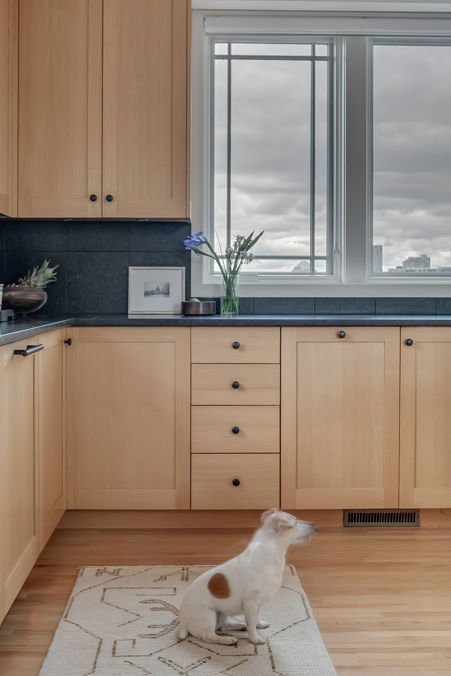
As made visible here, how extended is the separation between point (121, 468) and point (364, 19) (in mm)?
2571

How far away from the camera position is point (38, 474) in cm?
206

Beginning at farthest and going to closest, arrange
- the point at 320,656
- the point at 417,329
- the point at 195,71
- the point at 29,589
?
the point at 195,71 > the point at 417,329 > the point at 29,589 > the point at 320,656

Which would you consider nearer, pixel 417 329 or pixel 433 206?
pixel 417 329

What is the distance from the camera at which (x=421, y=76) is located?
3256 mm

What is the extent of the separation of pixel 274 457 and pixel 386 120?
1.92 meters

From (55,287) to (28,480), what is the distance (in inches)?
53.0

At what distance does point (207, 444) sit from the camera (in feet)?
8.54

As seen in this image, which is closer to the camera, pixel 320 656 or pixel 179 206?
pixel 320 656

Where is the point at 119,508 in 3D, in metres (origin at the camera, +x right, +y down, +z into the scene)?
(-0.46, 0.73, 2.59)

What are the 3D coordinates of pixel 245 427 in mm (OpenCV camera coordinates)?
(85, 385, 2606)

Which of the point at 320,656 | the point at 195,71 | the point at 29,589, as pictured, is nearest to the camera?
the point at 320,656

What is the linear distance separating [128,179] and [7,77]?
678 millimetres

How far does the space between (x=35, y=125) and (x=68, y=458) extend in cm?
150

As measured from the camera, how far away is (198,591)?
170 cm

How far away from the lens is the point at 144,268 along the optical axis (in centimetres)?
304

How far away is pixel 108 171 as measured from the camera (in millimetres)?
2723

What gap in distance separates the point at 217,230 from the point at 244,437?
118 cm

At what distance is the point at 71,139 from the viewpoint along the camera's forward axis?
270 cm

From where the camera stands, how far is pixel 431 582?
2.21 m

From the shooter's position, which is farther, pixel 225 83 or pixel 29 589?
pixel 225 83

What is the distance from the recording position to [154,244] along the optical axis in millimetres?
3075

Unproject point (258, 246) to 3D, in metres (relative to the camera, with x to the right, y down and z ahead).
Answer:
(0.18, -0.50, 3.25)
